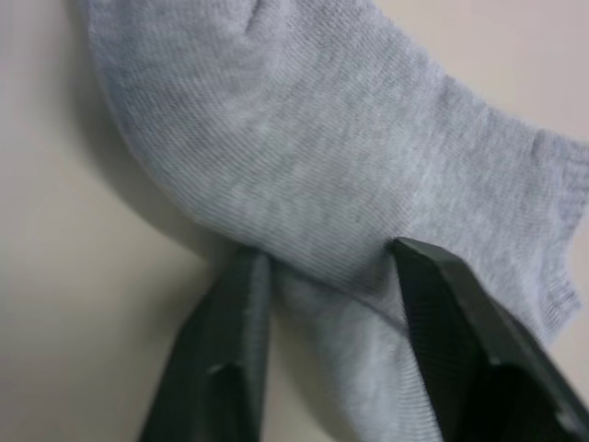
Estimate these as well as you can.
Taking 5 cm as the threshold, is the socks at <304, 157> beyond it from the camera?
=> yes
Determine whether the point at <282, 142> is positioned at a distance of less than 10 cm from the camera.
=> yes
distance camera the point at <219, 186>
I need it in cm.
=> 7.8
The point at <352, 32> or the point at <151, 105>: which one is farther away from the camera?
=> point at <352, 32>
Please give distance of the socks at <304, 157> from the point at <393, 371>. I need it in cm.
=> 6.1
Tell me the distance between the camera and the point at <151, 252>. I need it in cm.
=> 8.8
